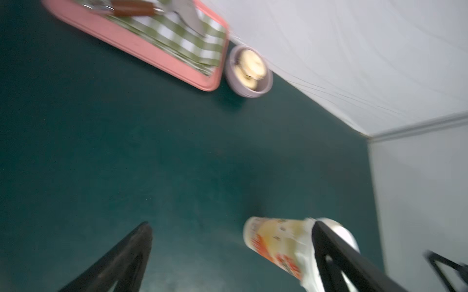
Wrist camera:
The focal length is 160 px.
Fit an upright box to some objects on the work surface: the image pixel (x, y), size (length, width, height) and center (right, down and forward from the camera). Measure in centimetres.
- small pink bowl: [264, 85]; [11.5, 10.3, 6.9]; [2.3, -14.8, 39.3] cm

